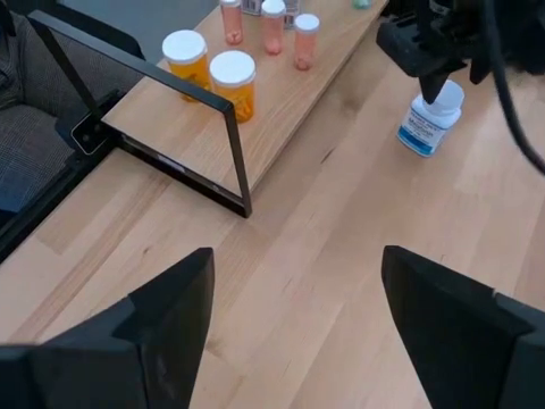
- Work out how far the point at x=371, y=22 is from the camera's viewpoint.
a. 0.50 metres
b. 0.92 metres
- a. 0.50 metres
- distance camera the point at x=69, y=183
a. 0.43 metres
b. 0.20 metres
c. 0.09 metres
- a. 0.43 metres
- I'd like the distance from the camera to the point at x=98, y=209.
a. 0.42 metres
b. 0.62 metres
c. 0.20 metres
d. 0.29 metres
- a. 0.42 metres
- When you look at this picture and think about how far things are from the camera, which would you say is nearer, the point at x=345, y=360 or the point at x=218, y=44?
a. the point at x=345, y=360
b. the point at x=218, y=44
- a. the point at x=345, y=360
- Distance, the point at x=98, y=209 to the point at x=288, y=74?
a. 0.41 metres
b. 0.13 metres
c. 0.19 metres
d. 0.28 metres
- d. 0.28 metres
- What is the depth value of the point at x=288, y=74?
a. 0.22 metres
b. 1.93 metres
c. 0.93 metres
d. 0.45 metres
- d. 0.45 metres
